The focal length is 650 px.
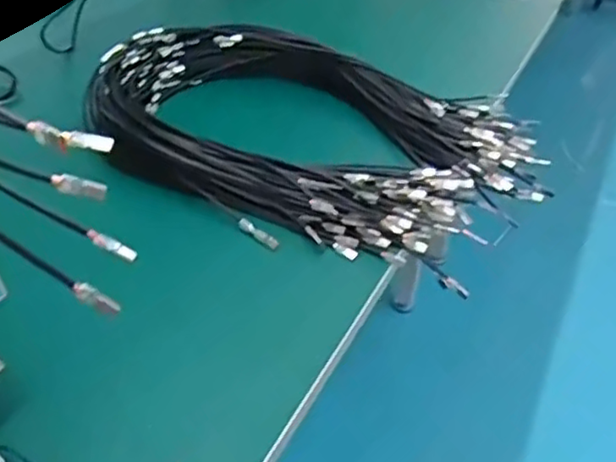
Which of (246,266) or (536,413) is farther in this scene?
(536,413)

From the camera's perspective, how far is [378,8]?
127.7cm

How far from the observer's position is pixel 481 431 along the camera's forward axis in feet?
6.659

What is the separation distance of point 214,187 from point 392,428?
1368 millimetres

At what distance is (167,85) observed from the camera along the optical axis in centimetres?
83.1

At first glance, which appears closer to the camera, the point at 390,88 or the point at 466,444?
the point at 390,88

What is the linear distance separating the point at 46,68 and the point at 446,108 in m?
0.530

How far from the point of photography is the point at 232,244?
1.999ft

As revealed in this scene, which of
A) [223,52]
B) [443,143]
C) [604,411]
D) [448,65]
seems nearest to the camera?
[443,143]

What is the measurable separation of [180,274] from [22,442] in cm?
18.8

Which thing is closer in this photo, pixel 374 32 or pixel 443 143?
pixel 443 143

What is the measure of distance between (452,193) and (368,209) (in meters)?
0.102

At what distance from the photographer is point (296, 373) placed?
2.027 feet

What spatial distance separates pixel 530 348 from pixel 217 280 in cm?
171.7

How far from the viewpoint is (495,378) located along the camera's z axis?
200.7cm

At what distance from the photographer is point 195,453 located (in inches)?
23.20

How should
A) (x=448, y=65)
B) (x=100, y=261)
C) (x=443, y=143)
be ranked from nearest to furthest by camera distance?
1. (x=100, y=261)
2. (x=443, y=143)
3. (x=448, y=65)

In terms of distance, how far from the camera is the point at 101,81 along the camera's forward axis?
71.5cm

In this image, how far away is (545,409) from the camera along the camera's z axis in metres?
2.032

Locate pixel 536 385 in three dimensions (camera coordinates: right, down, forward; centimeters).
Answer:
(71.4, 48.2, 203.3)

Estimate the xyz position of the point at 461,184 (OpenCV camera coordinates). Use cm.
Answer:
(15.7, -4.7, 66.8)

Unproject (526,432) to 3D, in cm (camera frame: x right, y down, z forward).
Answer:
(67.0, 61.8, 199.8)

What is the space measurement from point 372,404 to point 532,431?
1.936 feet
